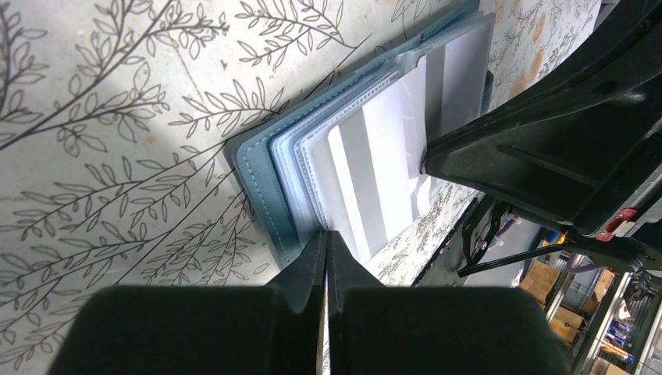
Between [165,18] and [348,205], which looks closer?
[165,18]

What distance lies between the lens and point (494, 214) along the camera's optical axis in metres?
0.35

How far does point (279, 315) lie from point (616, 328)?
428.4 cm

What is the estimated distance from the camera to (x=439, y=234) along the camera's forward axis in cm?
28.3

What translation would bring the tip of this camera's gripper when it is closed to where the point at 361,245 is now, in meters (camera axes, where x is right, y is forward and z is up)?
(0.017, 0.017, -0.008)

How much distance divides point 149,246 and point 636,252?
35.3 cm

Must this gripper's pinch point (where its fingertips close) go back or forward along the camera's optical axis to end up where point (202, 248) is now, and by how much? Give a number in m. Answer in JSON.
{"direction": "back", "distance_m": 0.034}

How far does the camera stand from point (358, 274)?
0.09 meters

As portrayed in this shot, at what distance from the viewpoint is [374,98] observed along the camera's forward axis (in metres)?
0.13

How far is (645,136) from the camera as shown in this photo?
0.456ft

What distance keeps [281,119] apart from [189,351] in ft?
0.30

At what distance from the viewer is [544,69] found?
330 millimetres

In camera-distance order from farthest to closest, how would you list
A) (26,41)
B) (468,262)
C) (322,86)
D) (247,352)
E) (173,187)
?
(468,262), (322,86), (173,187), (26,41), (247,352)

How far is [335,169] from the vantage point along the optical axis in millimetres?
130

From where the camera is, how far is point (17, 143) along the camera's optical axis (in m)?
0.07

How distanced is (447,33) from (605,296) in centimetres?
412.9

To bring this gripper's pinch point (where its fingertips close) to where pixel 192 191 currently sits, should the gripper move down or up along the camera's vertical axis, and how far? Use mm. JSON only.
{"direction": "up", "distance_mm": 18}

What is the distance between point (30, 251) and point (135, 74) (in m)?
0.05

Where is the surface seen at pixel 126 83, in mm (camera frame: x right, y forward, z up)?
(-50, 81, 26)

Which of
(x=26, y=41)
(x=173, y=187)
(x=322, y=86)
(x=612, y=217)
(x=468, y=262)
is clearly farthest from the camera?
(x=468, y=262)

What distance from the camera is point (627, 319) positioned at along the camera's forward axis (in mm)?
3120

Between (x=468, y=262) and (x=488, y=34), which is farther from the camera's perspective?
(x=468, y=262)

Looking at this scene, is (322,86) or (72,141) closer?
(72,141)

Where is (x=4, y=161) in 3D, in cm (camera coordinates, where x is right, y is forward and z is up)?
(-7.0, 7.1, 0.6)

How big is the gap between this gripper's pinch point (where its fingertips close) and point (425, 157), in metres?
0.07

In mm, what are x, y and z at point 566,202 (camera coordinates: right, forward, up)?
(116, 165, -6)

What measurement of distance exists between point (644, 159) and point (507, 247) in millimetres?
342
